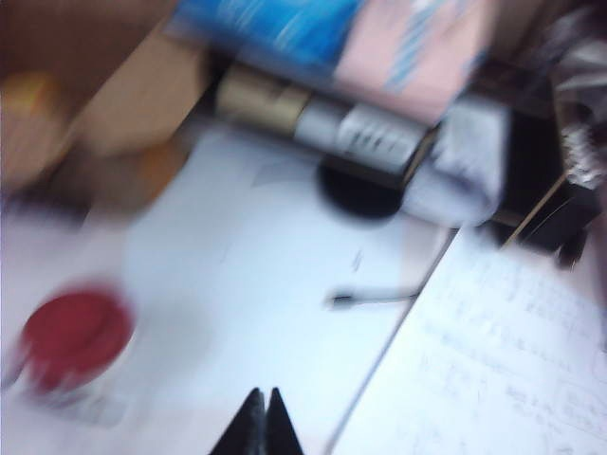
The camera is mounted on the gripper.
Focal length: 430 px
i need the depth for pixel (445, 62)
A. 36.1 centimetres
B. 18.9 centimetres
A
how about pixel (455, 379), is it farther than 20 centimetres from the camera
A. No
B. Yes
B
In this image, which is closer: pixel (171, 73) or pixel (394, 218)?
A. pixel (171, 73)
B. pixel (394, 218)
A
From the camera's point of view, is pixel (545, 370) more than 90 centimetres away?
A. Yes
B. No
B
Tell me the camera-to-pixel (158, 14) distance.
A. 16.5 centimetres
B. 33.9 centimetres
B
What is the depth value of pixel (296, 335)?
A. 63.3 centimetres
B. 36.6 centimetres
B
